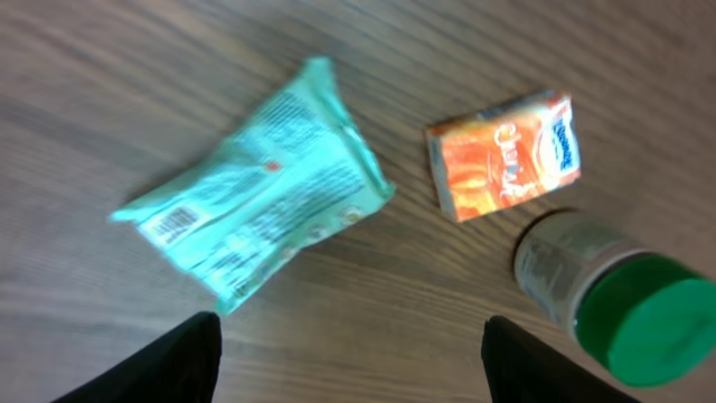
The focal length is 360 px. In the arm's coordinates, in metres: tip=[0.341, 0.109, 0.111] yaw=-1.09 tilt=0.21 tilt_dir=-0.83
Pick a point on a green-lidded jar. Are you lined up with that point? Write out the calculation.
Green-lidded jar: at (624, 298)
Where the gripper would land: (316, 201)
Offset right in the image ≈ 0.139 m
Offset up in the image ≈ -0.038 m
Image right, in the arm's axes = (cos(yaw), sin(yaw)) = (cos(-1.09), sin(-1.09)) = (0.462, -0.887)
Image up, in the arm's axes = (-sin(yaw), cos(yaw)) = (0.887, 0.462)
Move = offset right × image right + offset up × image up = 0.139 × (0.462, -0.887) + (-0.038) × (0.887, 0.462) = (0.031, -0.141) m
New position = tip + move = (0.341, 0.109) + (0.031, -0.141) = (0.372, -0.032) m
Length of the move = √(0.031² + (-0.141)²) = 0.144 m
Lined up (within 0.02 m)? 0.144 ≥ 0.02, so no
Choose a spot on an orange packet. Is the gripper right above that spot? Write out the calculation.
Orange packet: at (506, 149)
Where the gripper would land: (316, 201)
Offset right in the image ≈ 0.098 m
Offset up in the image ≈ 0.024 m
Image right, in the arm's axes = (cos(yaw), sin(yaw)) = (cos(-1.09), sin(-1.09)) = (0.462, -0.887)
Image up, in the arm's axes = (-sin(yaw), cos(yaw)) = (0.887, 0.462)
Move = offset right × image right + offset up × image up = 0.098 × (0.462, -0.887) + 0.024 × (0.887, 0.462) = (0.067, -0.076) m
New position = tip + move = (0.341, 0.109) + (0.067, -0.076) = (0.408, 0.033) m
Length of the move = √(0.067² + (-0.076)²) = 0.101 m
Lined up (within 0.02 m)? 0.101 ≥ 0.02, so no
